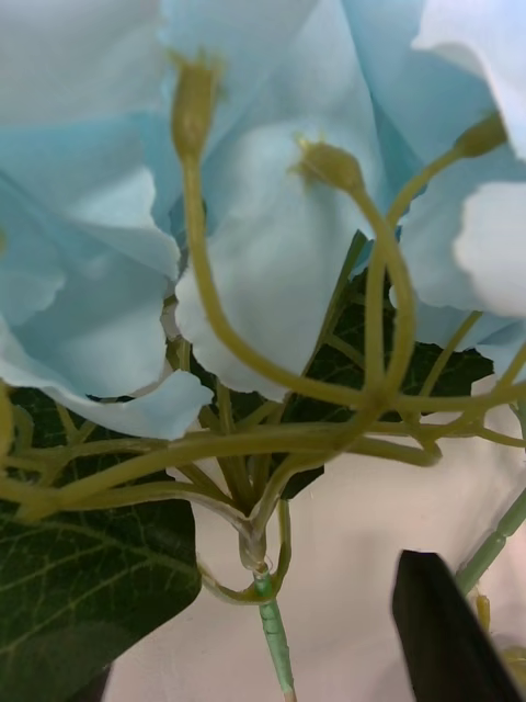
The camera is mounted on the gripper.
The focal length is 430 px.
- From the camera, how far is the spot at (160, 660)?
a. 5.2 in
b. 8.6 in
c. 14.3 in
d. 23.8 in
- a.
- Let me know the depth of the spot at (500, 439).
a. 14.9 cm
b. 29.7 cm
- a.
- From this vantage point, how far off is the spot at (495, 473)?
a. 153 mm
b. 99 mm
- a.
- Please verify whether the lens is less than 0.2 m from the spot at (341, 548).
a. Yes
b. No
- a.
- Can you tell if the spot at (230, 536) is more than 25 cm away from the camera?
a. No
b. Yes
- a.
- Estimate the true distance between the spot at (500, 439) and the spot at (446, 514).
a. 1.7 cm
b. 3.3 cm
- b.
